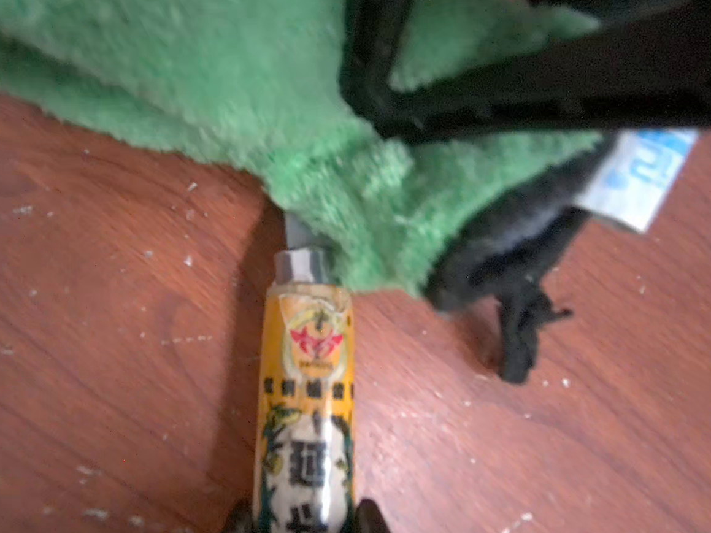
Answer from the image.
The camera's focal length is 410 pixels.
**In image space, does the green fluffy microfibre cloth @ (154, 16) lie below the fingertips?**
no

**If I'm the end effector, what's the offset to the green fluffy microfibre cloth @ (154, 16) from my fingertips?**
left 0.025 metres, up 0.094 metres, forward 0.017 metres

